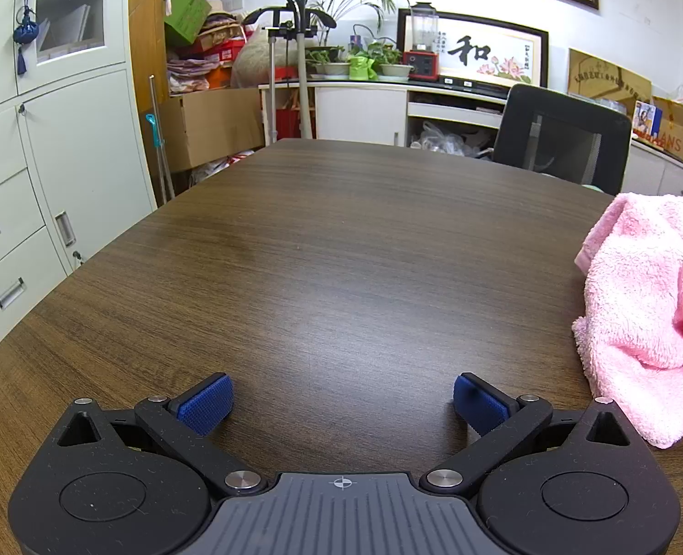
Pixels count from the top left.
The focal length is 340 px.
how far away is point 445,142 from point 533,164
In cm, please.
It comes to 49.4 cm.
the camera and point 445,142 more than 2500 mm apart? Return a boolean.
False
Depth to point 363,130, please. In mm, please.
1362 mm.
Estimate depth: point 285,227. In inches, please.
10.8 in or so.
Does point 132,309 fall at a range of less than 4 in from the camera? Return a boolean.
False
